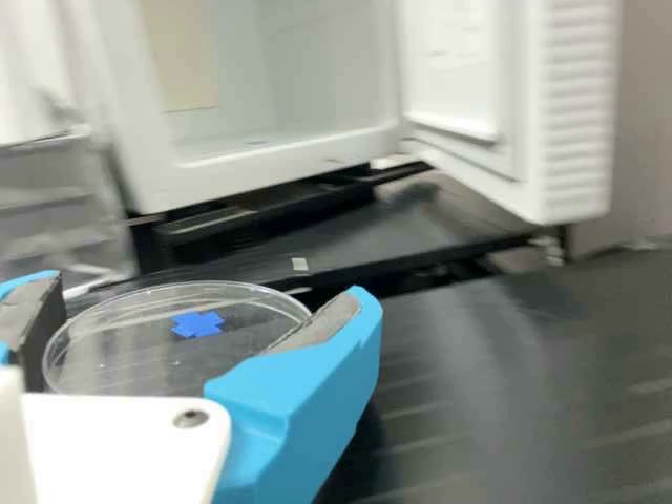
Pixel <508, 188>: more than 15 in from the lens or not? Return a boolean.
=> False
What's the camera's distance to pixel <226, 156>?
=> 16.3 in.
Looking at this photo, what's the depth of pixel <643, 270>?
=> 9.8 in.
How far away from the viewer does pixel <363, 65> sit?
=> 21.4 in.
